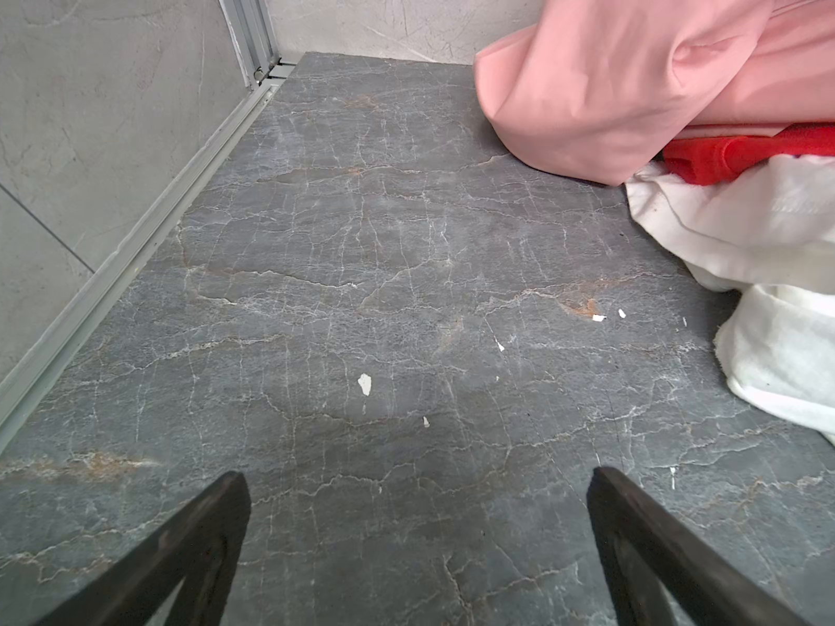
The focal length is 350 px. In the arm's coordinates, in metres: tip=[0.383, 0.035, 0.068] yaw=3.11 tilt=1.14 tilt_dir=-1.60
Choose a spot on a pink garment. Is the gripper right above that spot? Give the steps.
Pink garment: at (595, 83)
Spot straight below the gripper: (417, 530)
Error right in the picture ≈ 0.094 m
Error up in the picture ≈ 0.174 m
Picture right, in the arm's axes = (cos(yaw), sin(yaw)) = (cos(3.11), sin(3.11)) = (-1.000, 0.032)
Picture up, in the arm's axes = (-sin(yaw), cos(yaw)) = (-0.032, -1.000)
Move = error right * picture right + error up * picture up = 0.094 * (-1.000, 0.032) + 0.174 * (-0.032, -1.000) = (-0.100, -0.171) m
Goal = tip + move = (0.383, 0.035) + (-0.100, -0.171) = (0.283, -0.136) m
Length of the move = sqrt((-0.100)^2 + (-0.171)^2) = 0.198 m
Lined up (within 0.02 m)? 0.198 >= 0.02, so no
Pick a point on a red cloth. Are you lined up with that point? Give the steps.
Red cloth: at (710, 159)
Spot straight below the gripper: (417, 530)
Error right in the picture ≈ 0.171 m
Error up in the picture ≈ 0.163 m
Picture right, in the arm's axes = (cos(yaw), sin(yaw)) = (cos(3.11), sin(3.11)) = (-1.000, 0.032)
Picture up, in the arm's axes = (-sin(yaw), cos(yaw)) = (-0.032, -1.000)
Move = error right * picture right + error up * picture up = 0.171 * (-1.000, 0.032) + 0.163 * (-0.032, -1.000) = (-0.176, -0.158) m
Goal = tip + move = (0.383, 0.035) + (-0.176, -0.158) = (0.207, -0.123) m
Length of the move = sqrt((-0.176)^2 + (-0.158)^2) = 0.237 m
Lined up (within 0.02 m)? 0.237 >= 0.02, so no
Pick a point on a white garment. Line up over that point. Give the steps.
White garment: at (804, 236)
Spot straight below the gripper: (417, 530)
Error right in the picture ≈ 0.156 m
Error up in the picture ≈ 0.085 m
Picture right, in the arm's axes = (cos(yaw), sin(yaw)) = (cos(3.11), sin(3.11)) = (-1.000, 0.032)
Picture up, in the arm's axes = (-sin(yaw), cos(yaw)) = (-0.032, -1.000)
Move = error right * picture right + error up * picture up = 0.156 * (-1.000, 0.032) + 0.085 * (-0.032, -1.000) = (-0.159, -0.080) m
Goal = tip + move = (0.383, 0.035) + (-0.159, -0.080) = (0.224, -0.045) m
Length of the move = sqrt((-0.159)^2 + (-0.080)^2) = 0.178 m
Lined up already (within 0.02 m)? 0.178 >= 0.02, so no
